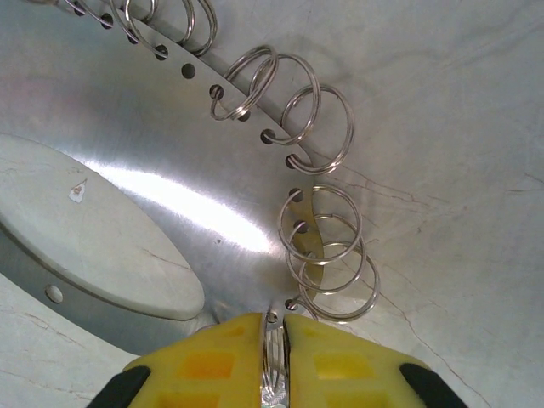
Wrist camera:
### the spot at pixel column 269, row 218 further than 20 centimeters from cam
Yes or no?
No.

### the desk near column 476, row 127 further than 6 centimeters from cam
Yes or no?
Yes.

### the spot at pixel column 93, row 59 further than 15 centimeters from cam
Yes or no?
No.

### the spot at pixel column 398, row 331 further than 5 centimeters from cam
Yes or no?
Yes.

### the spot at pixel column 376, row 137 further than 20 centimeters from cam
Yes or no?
No.

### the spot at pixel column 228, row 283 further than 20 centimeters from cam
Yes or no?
No.

